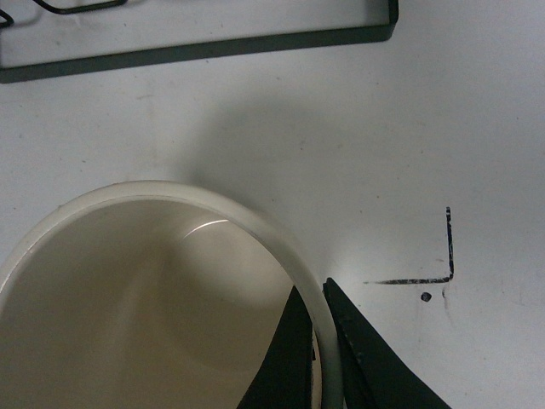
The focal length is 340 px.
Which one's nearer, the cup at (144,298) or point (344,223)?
the cup at (144,298)

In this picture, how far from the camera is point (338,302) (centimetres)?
It's roughly 8.3 centimetres from the lens.

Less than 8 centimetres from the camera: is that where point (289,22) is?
no

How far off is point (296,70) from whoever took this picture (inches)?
Roughly 7.3 inches.

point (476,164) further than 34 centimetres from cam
no

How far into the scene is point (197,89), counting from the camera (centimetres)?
It's roughly 19.2 centimetres from the lens.

